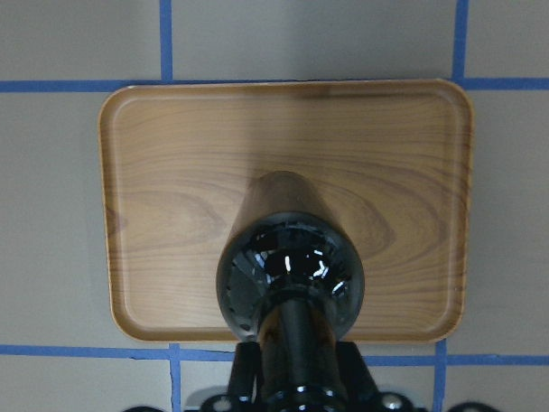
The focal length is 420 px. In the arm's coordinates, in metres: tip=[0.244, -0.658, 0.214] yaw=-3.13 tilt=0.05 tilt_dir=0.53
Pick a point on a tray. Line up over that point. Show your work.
Tray: at (383, 146)
Where the gripper would land: (288, 252)
Gap right in the image ≈ 0.079 m
Gap up in the image ≈ 0.091 m
Image right, in the arm's axes = (cos(yaw), sin(yaw)) = (cos(-3.13), sin(-3.13)) = (-1.000, -0.012)
Image up, in the arm's axes = (-sin(yaw), cos(yaw)) = (0.012, -1.000)
Move = gap right · image right + gap up · image up = 0.079 · (-1.000, -0.012) + 0.091 · (0.012, -1.000) = (-0.078, -0.092) m
New position = tip + move = (0.244, -0.658) + (-0.078, -0.092) = (0.166, -0.750) m
Length of the move = √((-0.078)² + (-0.092)²) = 0.121 m
Lined up to begin with (within 0.02 m)? 0.121 ≥ 0.02, so no
